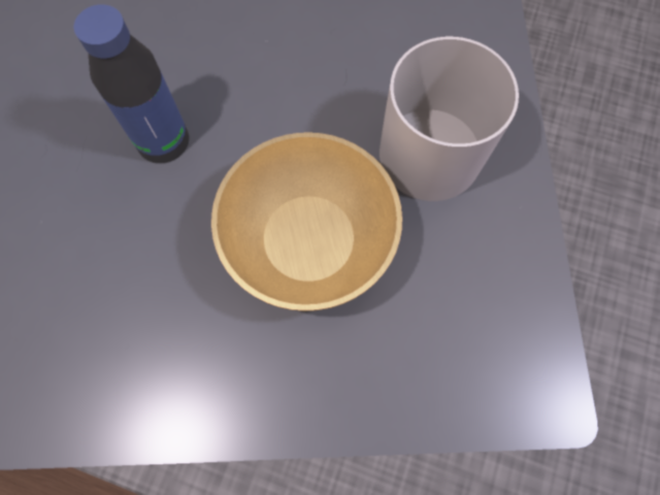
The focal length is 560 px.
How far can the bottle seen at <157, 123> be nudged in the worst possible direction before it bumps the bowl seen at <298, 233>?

6.6 cm

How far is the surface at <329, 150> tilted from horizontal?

72°

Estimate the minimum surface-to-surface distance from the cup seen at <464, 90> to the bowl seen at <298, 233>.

1.7 cm

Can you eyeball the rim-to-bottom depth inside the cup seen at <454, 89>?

9.0 cm

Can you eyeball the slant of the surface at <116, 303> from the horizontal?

0°

